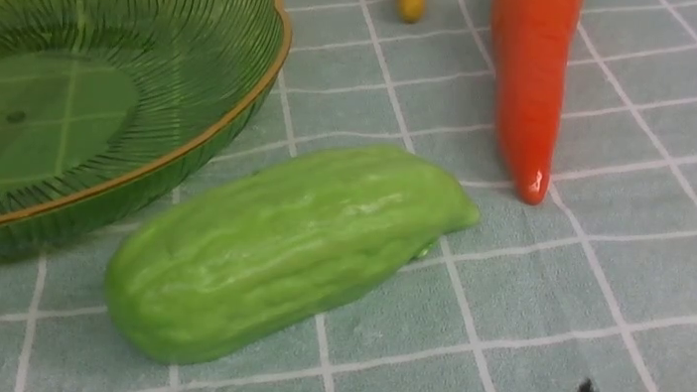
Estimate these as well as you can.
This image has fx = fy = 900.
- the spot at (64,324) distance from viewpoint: 11.8 inches
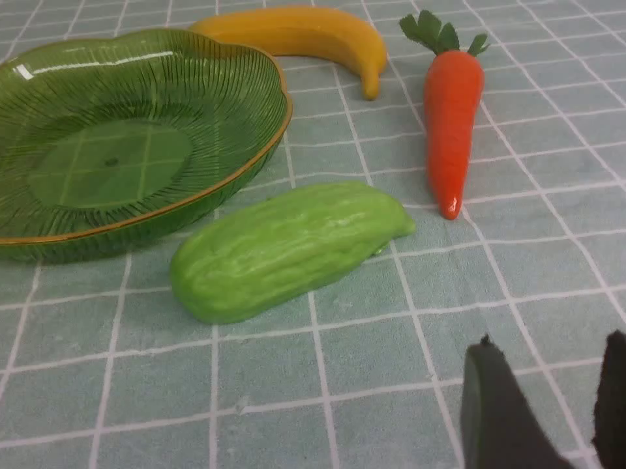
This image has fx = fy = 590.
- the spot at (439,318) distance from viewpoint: 11.0 inches
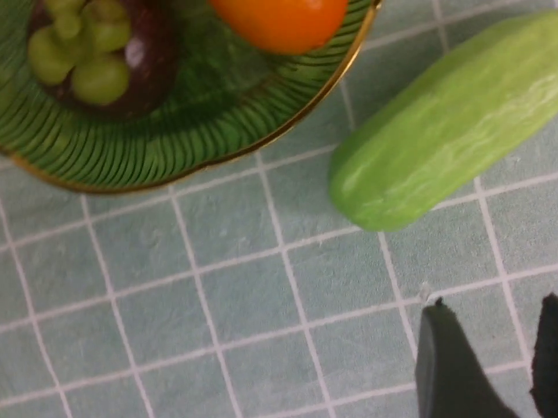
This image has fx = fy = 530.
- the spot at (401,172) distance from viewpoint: 7.9 inches
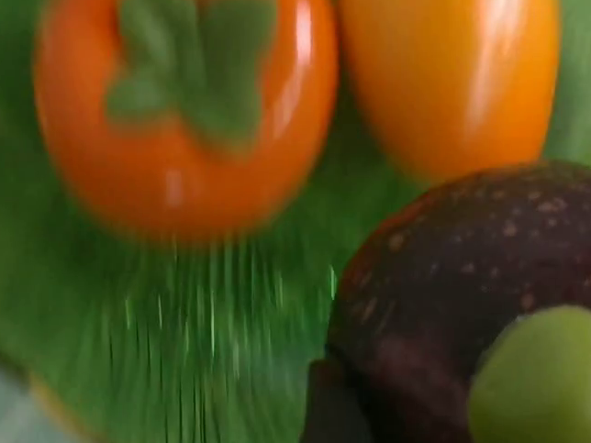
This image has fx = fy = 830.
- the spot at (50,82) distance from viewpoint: 8.5 inches
